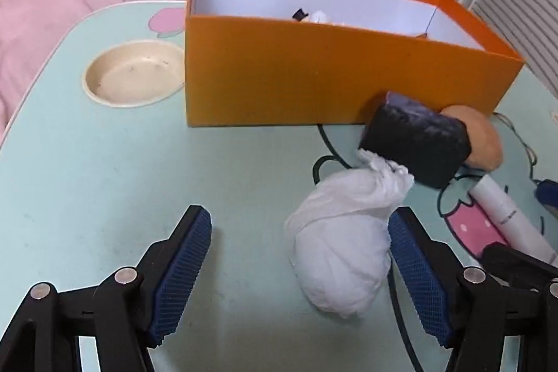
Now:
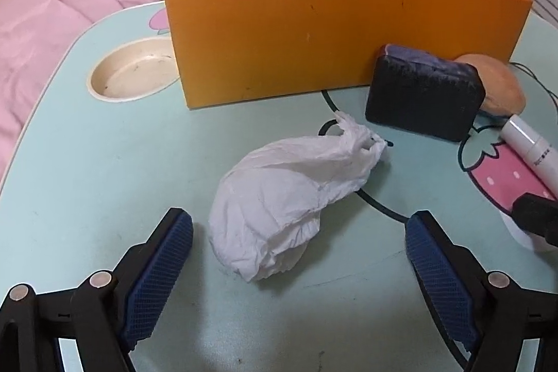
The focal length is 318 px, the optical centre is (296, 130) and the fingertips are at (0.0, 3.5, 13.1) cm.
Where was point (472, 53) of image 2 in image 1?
[461, 104]
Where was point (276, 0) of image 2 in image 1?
[293, 35]
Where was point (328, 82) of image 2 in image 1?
[325, 117]
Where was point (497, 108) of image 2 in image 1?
[476, 161]
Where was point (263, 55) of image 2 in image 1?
[272, 86]
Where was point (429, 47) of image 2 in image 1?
[423, 96]
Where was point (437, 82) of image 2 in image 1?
[429, 135]
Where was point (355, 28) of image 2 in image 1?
[362, 72]
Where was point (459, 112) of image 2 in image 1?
[444, 163]
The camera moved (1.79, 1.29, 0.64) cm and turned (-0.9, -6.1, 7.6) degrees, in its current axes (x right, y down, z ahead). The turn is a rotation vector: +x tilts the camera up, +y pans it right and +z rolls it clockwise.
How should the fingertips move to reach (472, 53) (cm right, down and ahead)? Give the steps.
Same point in image 1: (461, 104)
Lens distortion: too large to triangulate
Estimated depth ≈ 18.9 cm
Right of the camera ≈ 12.0 cm
Down from the camera ≈ -5.3 cm
Offset = (right, down, depth) - fingertips = (12.0, -5.3, 18.9) - (0.0, 3.5, 13.1) = (12.0, -8.8, 5.8) cm
Between the fingers? no
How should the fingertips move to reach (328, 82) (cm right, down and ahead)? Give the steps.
Same point in image 1: (325, 117)
Lens distortion: small
With the camera's turn undone = (325, 117) rotated by (0.9, 6.1, -7.6) degrees = (357, 106)
Disparity in x = 357 - 328 = 29 px
Pixels from centre = 357 - 296 = 61 px
Depth = (focal length · move right - pixels from centre · move ahead) / disparity = (318 · 1.79 - 61 · 0.64) / 29 = (569.22 - 39.04) / 29 = 530.18 / 29 = 18.3 cm
Right of the camera = (x - centre x) · depth / focal length = (328 - 296) · 18.3 / 318 = 1.8 cm
Down from the camera = (y - centre y) · depth / focal length = (82 - 130) · 18.3 / 318 = -2.8 cm
Offset = (right, down, depth) - fingertips = (1.8, -2.8, 18.3) - (0.0, 3.5, 13.1) = (1.8, -6.3, 5.2) cm
Between the fingers? no
